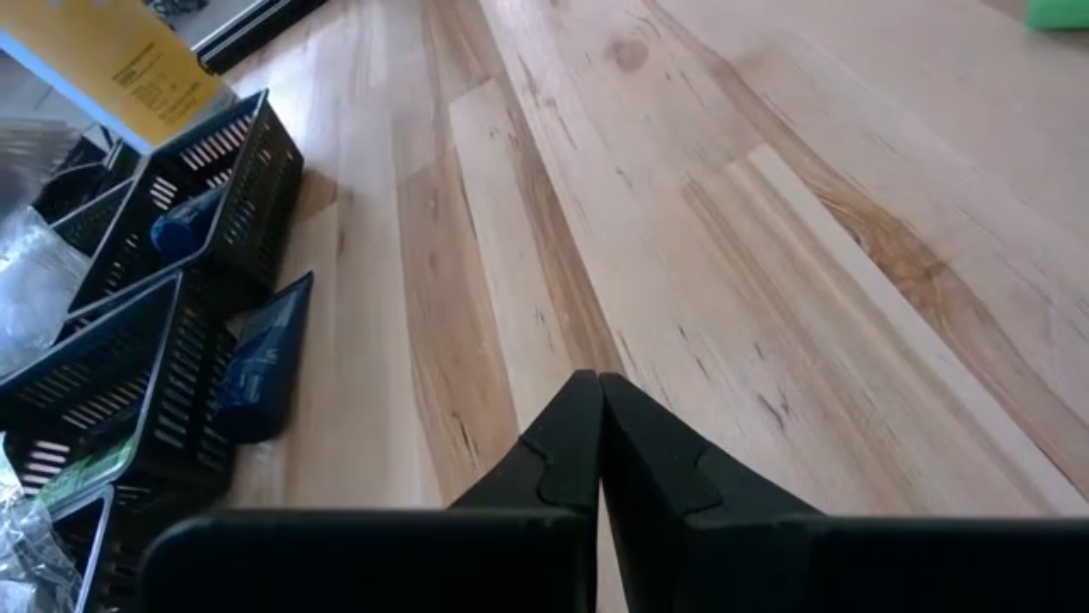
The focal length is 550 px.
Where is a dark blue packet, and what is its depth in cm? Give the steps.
Location: (250, 416)
Endpoints: (236, 351), (296, 362)
Apparent span = √((296 − 236)² + (362 − 351)²) = 61 px
Actual span ≈ 3.0 cm
Depth = focal length × actual span ÷ apparent span = 550 × 3.0 ÷ 61 = 27.0 cm
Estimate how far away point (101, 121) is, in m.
0.500
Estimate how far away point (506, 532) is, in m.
0.034
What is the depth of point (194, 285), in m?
0.277
